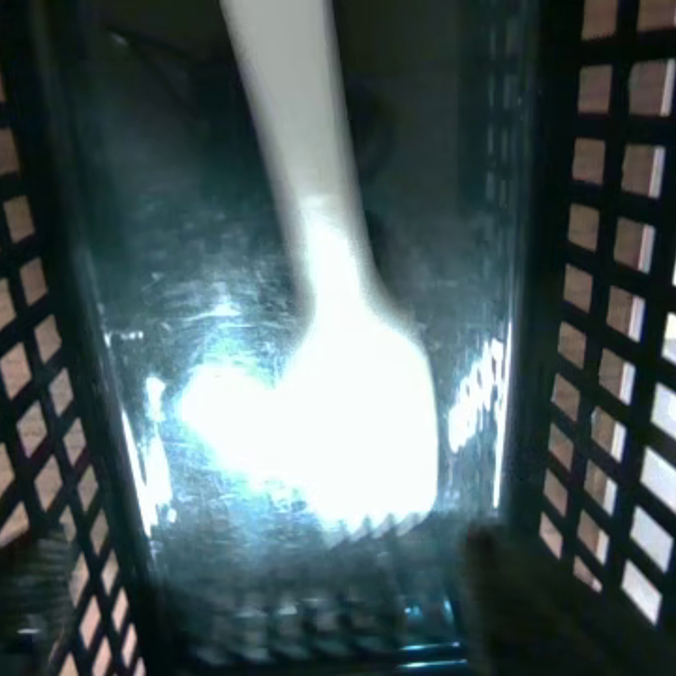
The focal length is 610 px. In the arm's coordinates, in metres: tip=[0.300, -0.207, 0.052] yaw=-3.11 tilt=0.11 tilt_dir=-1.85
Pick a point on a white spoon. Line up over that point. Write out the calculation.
White spoon: pixel (355, 423)
Going straight down, the gripper lands at: (251, 393)
Error right in the picture ≈ 0.027 m
Error up in the picture ≈ -0.009 m
Picture right, in the arm's axes = (cos(yaw), sin(yaw)) = (cos(-3.11), sin(-3.11)) = (-1.000, -0.032)
Picture up, in the arm's axes = (-sin(yaw), cos(yaw)) = (0.032, -1.000)
Move = error right × picture right + error up × picture up = 0.027 × (-1.000, -0.032) + (-0.009) × (0.032, -1.000) = (-0.027, 0.008) m
New position = tip + move = (0.300, -0.207) + (-0.027, 0.008) = (0.273, -0.199) m
Distance to move = √((-0.027)² + 0.008²) = 0.028 m
Lined up before moving (within 0.02 m)? 0.028 ≥ 0.02, so no
